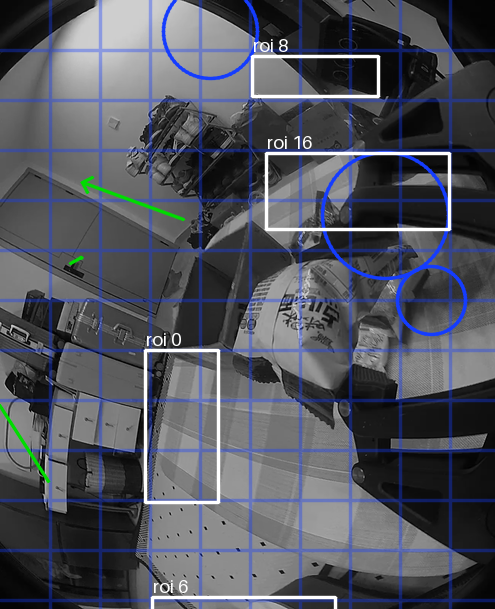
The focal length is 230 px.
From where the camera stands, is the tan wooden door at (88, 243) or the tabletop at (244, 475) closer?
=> The tabletop
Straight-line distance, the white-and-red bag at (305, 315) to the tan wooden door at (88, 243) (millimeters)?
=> 2584 millimetres
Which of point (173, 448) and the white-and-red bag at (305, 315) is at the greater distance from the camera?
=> Point (173, 448)
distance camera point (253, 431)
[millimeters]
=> 296 millimetres
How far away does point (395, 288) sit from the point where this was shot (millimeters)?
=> 195 millimetres
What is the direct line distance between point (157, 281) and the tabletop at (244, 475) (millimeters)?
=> 2435 millimetres
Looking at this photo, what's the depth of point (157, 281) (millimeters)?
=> 2460 millimetres
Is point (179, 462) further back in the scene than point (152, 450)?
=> No
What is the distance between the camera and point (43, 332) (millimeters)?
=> 1227 millimetres
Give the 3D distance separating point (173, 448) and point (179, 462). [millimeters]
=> 43 millimetres
